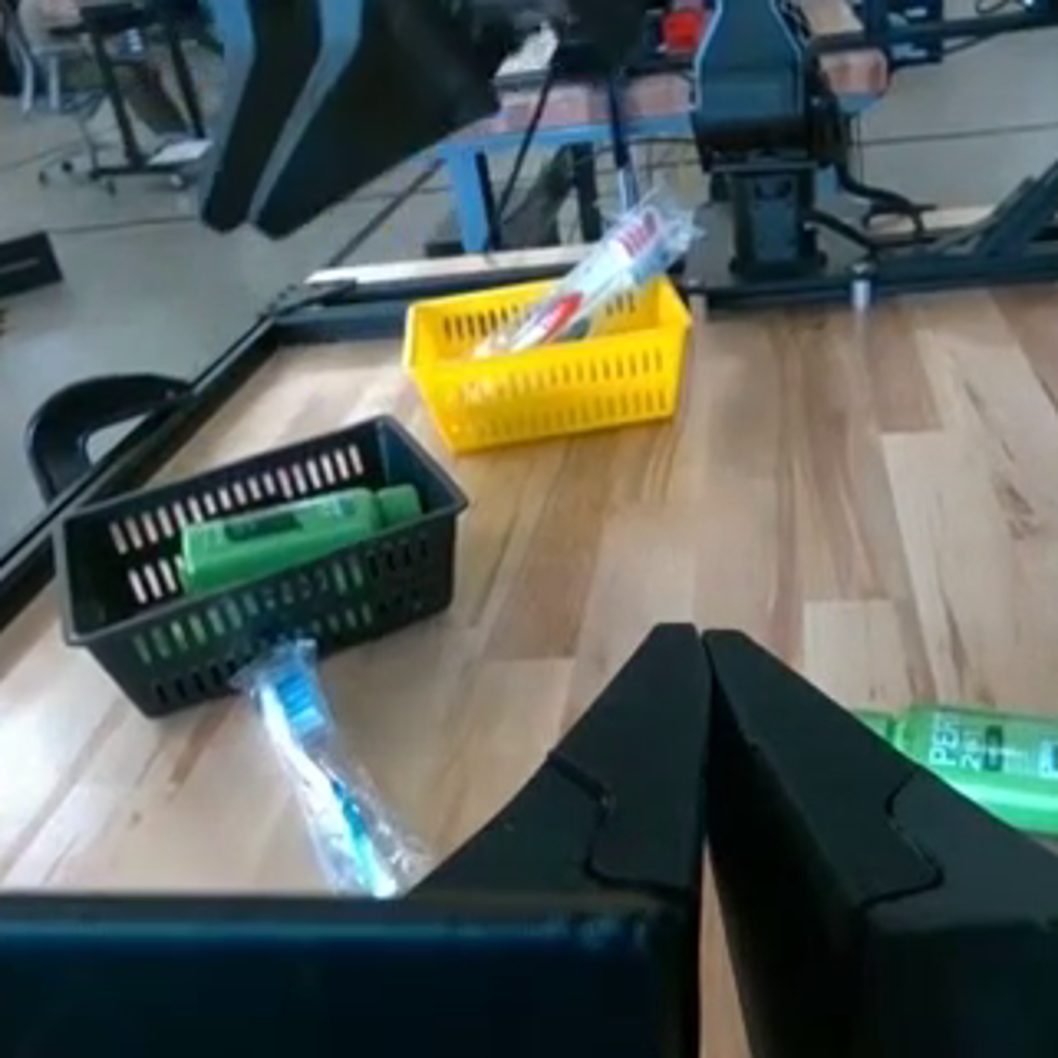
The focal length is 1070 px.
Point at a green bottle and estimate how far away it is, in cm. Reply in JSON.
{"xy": [245, 548], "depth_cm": 43.5}
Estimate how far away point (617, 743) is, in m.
0.08
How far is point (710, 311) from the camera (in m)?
0.73
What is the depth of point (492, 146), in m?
1.77
